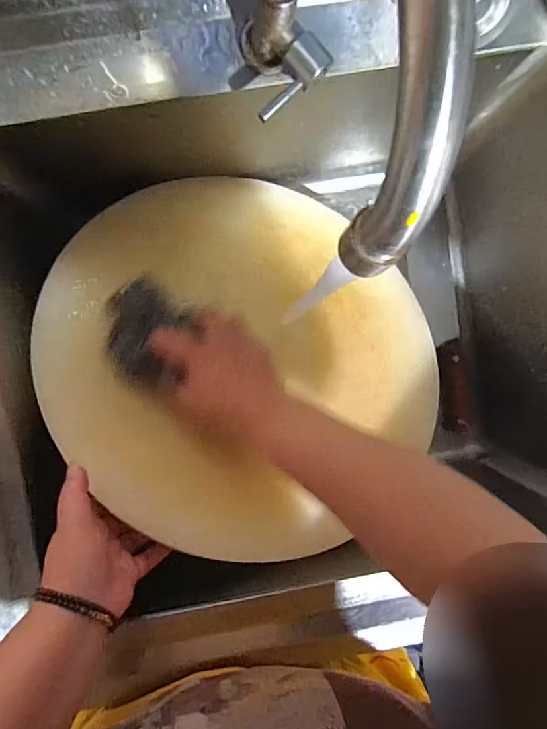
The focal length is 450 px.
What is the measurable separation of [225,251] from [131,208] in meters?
0.11

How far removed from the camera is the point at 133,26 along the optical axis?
343 mm

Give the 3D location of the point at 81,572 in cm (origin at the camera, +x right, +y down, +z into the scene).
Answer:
(-14.1, 15.3, 33.1)

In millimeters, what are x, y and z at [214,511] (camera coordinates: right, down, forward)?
(-52, 130, 399)

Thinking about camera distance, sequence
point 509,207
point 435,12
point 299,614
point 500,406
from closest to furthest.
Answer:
point 435,12
point 299,614
point 509,207
point 500,406

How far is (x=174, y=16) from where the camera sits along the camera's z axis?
34.5 centimetres

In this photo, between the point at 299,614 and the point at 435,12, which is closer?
the point at 435,12

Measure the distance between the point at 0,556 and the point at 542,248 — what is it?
57.4 centimetres

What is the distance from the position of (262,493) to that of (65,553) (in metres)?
0.16

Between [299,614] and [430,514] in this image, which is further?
[299,614]

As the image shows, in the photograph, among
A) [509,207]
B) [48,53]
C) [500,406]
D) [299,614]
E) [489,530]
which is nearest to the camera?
[489,530]

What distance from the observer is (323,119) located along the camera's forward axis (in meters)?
0.53

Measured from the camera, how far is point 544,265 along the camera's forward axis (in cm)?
45.6

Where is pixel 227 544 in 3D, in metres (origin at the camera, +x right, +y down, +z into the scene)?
(-0.040, 0.159, 0.398)

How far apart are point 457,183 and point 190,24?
372 mm

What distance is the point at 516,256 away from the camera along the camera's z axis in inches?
19.73

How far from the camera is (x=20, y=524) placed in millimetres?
371

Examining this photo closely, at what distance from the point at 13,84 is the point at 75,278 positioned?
6.24 inches

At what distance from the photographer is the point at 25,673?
0.29m

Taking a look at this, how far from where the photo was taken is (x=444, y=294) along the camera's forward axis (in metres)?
0.62

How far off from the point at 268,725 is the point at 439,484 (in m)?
0.16

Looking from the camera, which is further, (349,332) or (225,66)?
(349,332)

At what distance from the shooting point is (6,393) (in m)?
0.37
